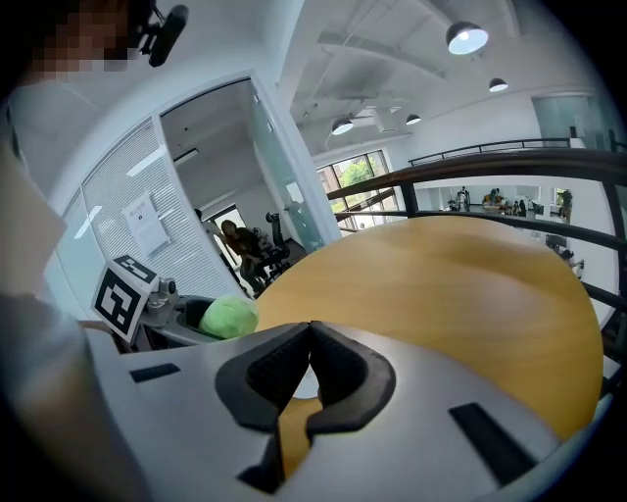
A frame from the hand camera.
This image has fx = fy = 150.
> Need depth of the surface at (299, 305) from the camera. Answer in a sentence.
Relative to the camera, the surface at (299, 305) sits at a depth of 17.6 inches.
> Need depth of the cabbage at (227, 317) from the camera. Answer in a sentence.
Relative to the camera, the cabbage at (227, 317) sits at a depth of 6.3 inches.
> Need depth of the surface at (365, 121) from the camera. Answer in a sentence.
Relative to the camera, the surface at (365, 121) sits at a depth of 137.4 inches.
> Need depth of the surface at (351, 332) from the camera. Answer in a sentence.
Relative to the camera, the surface at (351, 332) sits at a depth of 3.3 inches.
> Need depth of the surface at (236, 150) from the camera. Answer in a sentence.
Relative to the camera, the surface at (236, 150) sits at a depth of 123.3 inches.
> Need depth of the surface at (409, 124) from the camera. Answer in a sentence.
Relative to the camera, the surface at (409, 124) sits at a depth of 147.8 inches.
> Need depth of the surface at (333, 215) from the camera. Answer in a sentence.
Looking through the camera, the surface at (333, 215) is about 52.9 inches away.
